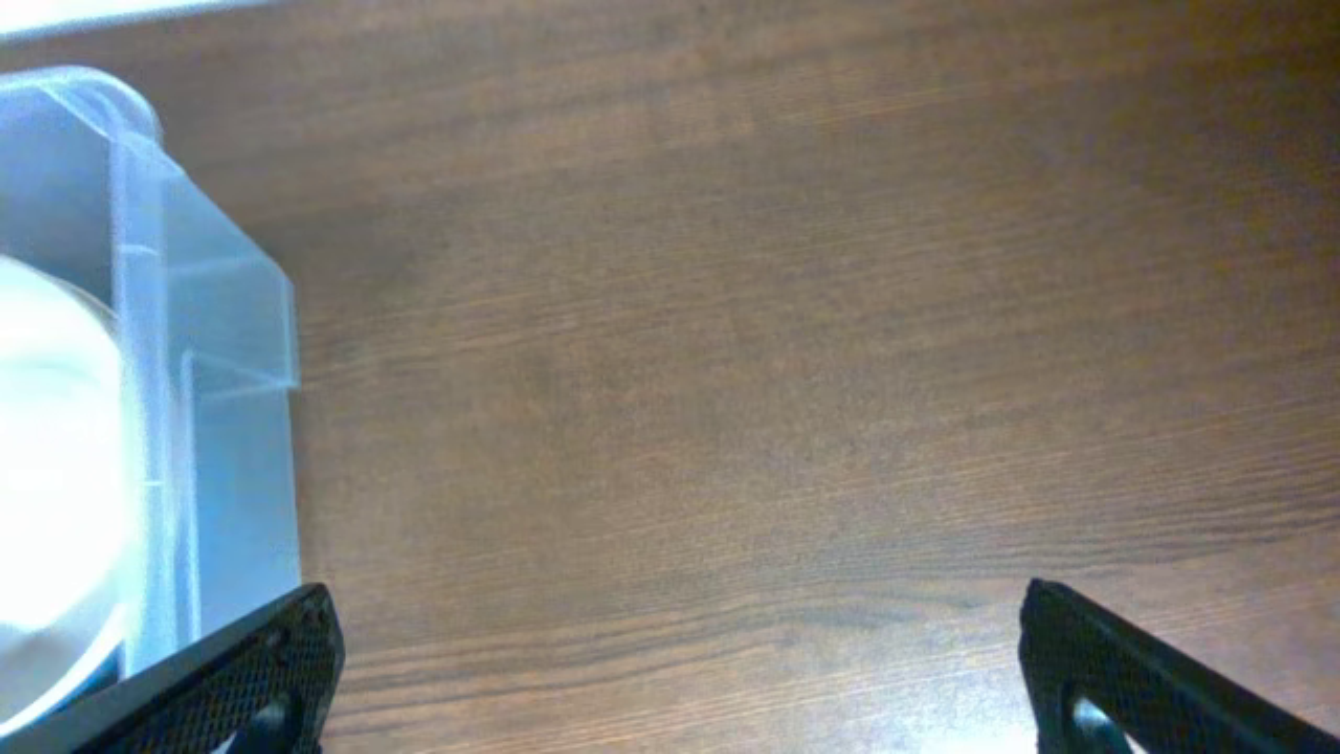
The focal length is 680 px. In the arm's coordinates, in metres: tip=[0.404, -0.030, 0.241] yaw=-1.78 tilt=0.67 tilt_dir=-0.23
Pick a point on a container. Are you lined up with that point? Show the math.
Container: at (76, 124)
Where the gripper would land if lowered vertically: (655, 564)
Gap right in the picture ≈ -0.218 m
Gap up in the picture ≈ 0.160 m
Picture right, in the arm's axes = (cos(yaw), sin(yaw)) = (cos(-1.78), sin(-1.78)) = (-0.208, -0.978)
Picture up, in the arm's axes = (-sin(yaw), cos(yaw)) = (0.978, -0.208)
Move = gap right × picture right + gap up × picture up = -0.218 × (-0.208, -0.978) + 0.160 × (0.978, -0.208) = (0.202, 0.180) m
New position = tip + move = (0.404, -0.030) + (0.202, 0.180) = (0.606, 0.150) m
Length of the move = √(0.202² + 0.180²) = 0.271 m
Lined up (within 0.02 m)? 0.271 ≥ 0.02, so no
